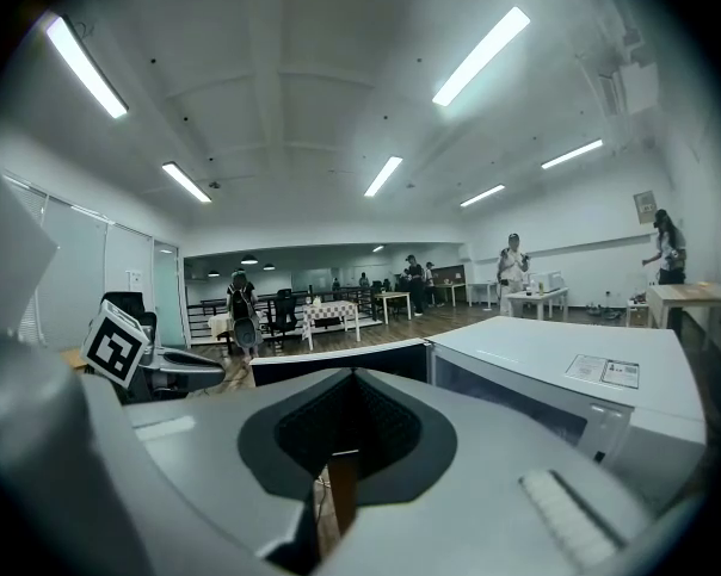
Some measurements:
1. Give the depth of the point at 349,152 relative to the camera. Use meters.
2.96m
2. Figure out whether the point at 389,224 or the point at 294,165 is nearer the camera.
The point at 294,165
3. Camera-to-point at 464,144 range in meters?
2.53m
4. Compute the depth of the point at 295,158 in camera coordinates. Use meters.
2.96m
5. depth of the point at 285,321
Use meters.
3.36m
